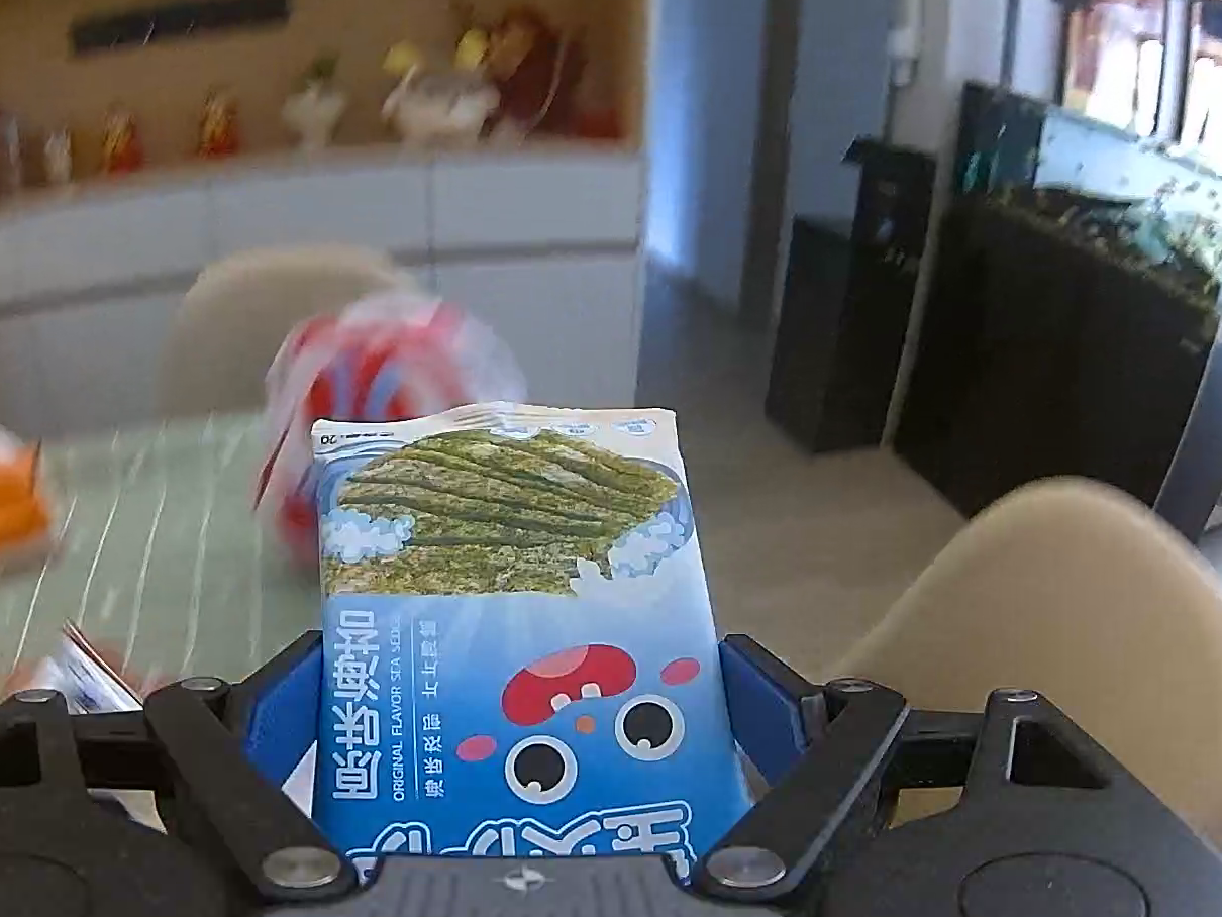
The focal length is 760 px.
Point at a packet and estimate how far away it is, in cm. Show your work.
Pixel: (523, 680)
Endpoints: (324, 642), (716, 640)
Size in the image = √((716 − 324)² + (642 − 640)²) = 392 px
Actual size ≈ 7.0 cm
Depth = focal length × actual size / size in the image = 760 × 7.0 / 392 = 13.6 cm
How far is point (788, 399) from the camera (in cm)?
240.2
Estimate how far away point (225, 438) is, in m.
0.708
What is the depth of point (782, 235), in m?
3.009
